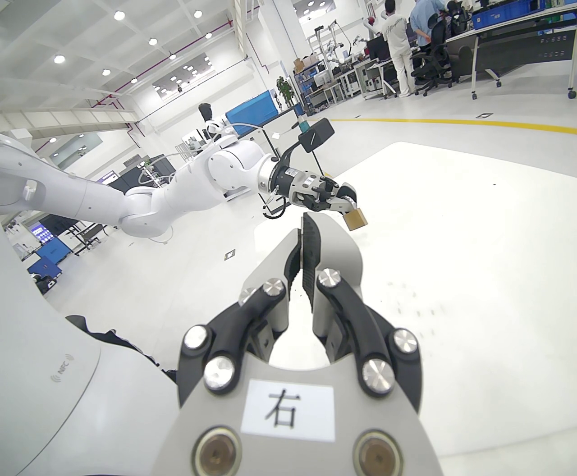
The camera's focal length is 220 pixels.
distance from point (368, 281) to the padlock seen at (355, 217) - 0.11 meters
distance from camera to point (423, 133) - 2.44 meters
far object point (465, 382) vs the padlock seen at (355, 217) - The padlock seen at (355, 217)
